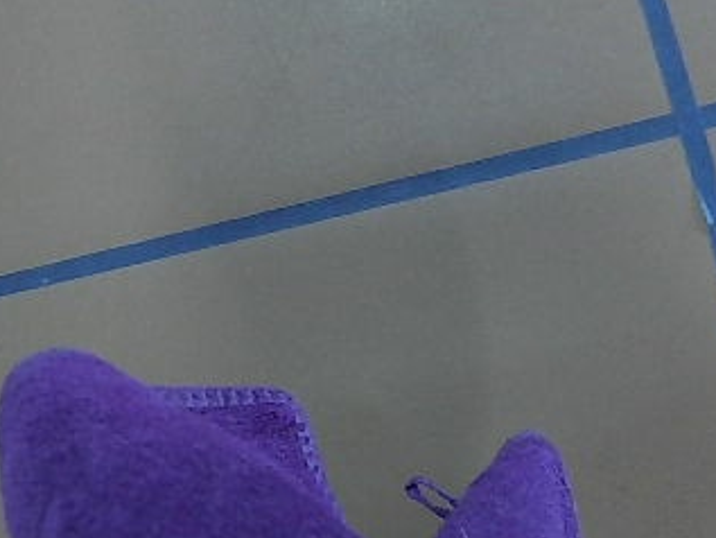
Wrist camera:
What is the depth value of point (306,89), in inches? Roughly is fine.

19 in

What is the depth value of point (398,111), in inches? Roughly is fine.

18 in

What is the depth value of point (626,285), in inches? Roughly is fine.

17 in

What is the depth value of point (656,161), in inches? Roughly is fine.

18 in

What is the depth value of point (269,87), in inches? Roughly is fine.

19 in

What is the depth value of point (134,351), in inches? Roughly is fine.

18 in

